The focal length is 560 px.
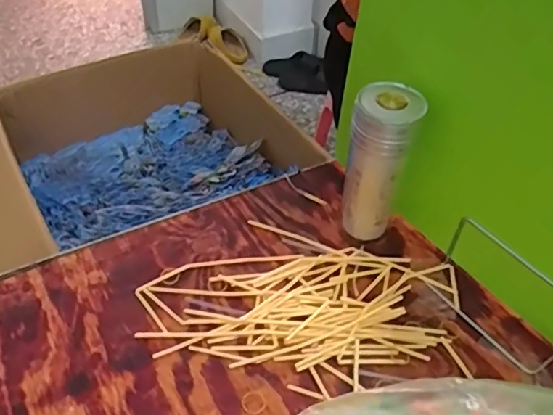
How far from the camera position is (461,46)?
66.7cm

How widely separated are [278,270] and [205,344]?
0.115m

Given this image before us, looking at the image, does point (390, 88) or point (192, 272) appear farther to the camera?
point (192, 272)

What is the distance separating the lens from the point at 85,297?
0.595 metres

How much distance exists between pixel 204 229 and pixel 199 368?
180mm

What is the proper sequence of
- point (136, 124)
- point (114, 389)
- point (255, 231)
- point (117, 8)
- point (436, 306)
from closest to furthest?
point (114, 389), point (436, 306), point (255, 231), point (136, 124), point (117, 8)

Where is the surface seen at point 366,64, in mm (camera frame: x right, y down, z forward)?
(103, -165, 646)

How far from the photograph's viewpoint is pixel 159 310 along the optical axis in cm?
58.5

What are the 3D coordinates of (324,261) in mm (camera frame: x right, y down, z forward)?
(53, 60, 625)

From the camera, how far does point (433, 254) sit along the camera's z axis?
658 millimetres

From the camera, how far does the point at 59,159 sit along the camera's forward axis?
1.106 meters

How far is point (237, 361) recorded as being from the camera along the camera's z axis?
54.3 cm

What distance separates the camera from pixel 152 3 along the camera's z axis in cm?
208.6

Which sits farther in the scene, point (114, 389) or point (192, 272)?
point (192, 272)

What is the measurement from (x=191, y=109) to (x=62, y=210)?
1.183 ft

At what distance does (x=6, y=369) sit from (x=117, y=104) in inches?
27.52

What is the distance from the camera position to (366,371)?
21.38 inches

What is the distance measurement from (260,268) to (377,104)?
220mm

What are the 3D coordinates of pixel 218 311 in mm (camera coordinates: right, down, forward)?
(-60, 108, 583)

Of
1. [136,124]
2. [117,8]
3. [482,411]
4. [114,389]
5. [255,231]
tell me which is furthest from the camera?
[117,8]

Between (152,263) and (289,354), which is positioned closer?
(289,354)

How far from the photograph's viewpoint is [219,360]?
1.789 ft

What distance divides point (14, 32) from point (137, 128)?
3.791ft
